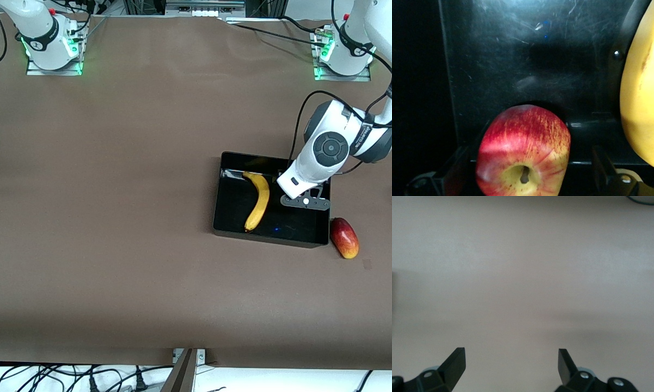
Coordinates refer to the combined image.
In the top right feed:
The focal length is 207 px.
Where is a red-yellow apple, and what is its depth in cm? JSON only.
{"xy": [523, 151], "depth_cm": 13.1}
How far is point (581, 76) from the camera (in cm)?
18.1
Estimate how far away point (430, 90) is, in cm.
16.3
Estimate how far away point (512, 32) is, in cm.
17.3
